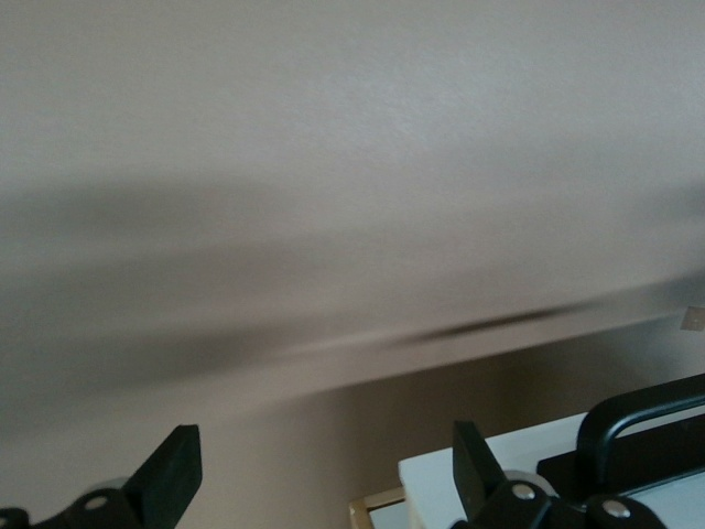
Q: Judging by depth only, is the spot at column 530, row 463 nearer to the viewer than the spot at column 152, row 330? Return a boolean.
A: true
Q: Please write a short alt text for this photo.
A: A robot gripper's dark fingers in front of a pale wall, with a black handle on a white object at the lower right.
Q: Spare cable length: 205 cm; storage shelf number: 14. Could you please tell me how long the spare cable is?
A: 205 cm
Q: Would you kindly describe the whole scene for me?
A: A plain, pale surface with soft shadows fills most of the view. Two dark gripper fingers reach in from the bottom, and at the lower right there is a white object with a curved black handle. A bit of light wooden framing shows near the bottom edge.
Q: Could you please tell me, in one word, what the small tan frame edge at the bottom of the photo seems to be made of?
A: Wood
